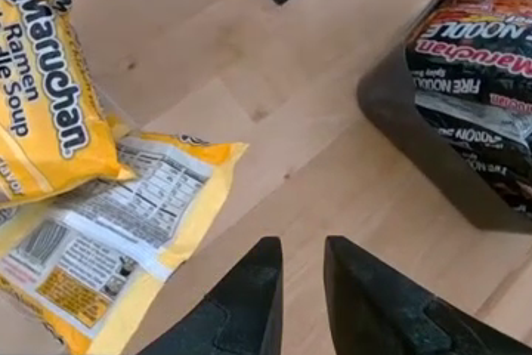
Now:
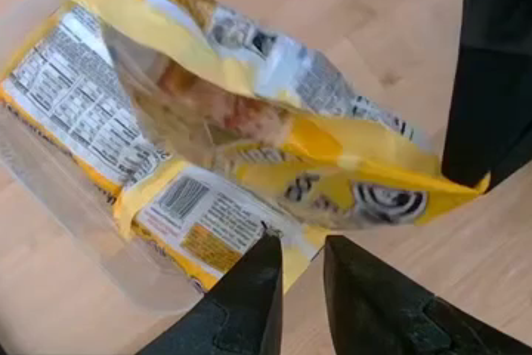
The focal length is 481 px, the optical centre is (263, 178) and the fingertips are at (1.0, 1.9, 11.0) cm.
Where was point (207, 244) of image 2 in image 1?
[63, 287]
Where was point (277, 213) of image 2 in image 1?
[135, 246]
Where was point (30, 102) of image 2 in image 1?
out of view
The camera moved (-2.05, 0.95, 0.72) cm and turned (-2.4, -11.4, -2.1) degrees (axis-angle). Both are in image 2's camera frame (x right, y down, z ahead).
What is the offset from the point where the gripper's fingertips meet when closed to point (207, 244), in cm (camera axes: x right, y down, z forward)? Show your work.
Same point in image 1: (63, 287)
Lens distortion: small
With the camera's turn undone = (63, 287) rotated by (2.4, 11.4, 2.1) degrees = (166, 255)
Parallax in x = 166 - 207 = -41 px
Pixels from centre = 166 - 263 = -97 px
Depth = (focal length × move right - pixels from centre × move ahead) / parallax = (481 × (-2.05) - (-97) × 0.72) / (-41) = (-986.05 - (-69.84)) / (-41) = -916.21 / (-41) = 22.3 cm
Right of the camera = (x - centre x) × depth / focal length = (207 - 263) × 22.3 / 481 = -2.6 cm
Down from the camera = (y - centre y) × depth / focal length = (244 - 178) × 22.3 / 481 = 3.1 cm
From the fingertips = (right, down, depth) - fingertips = (-2.6, 3.1, 22.3) - (1.0, 1.9, 11.0) = (-3.6, 1.2, 11.3) cm
Is that point where the fingertips would close? no
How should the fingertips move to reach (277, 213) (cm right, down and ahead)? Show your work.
Same point in image 1: (135, 246)
Lens distortion: small
With the camera's turn undone = (135, 246) rotated by (2.4, 11.4, 2.1) degrees = (232, 221)
Parallax in x = 232 - 277 = -45 px
Pixels from centre = 232 - 263 = -31 px
Depth = (focal length × move right - pixels from centre × move ahead) / parallax = (481 × (-2.05) - (-31) × 0.72) / (-45) = (-986.05 - (-22.32)) / (-45) = -963.73 / (-45) = 21.4 cm
Right of the camera = (x - centre x) × depth / focal length = (277 - 263) × 21.4 / 481 = 0.6 cm
Down from the camera = (y - centre y) × depth / focal length = (213 - 178) × 21.4 / 481 = 1.6 cm
From the fingertips = (right, down, depth) - fingertips = (0.6, 1.6, 21.4) - (1.0, 1.9, 11.0) = (-0.4, -0.3, 10.4) cm
Is that point where the fingertips would close? no
